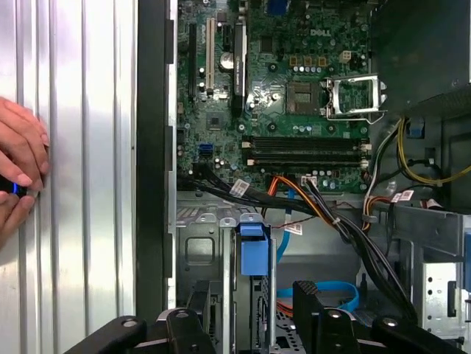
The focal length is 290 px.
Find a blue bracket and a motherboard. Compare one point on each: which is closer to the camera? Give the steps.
Blue bracket: at (254, 259), depth ≈ 22.3 cm
Motherboard: at (259, 59), depth ≈ 36.5 cm
Depths: 22.3 < 36.5
Closer to the camera: blue bracket
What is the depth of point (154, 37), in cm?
20.1
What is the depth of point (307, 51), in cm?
36.8
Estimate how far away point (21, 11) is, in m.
0.36
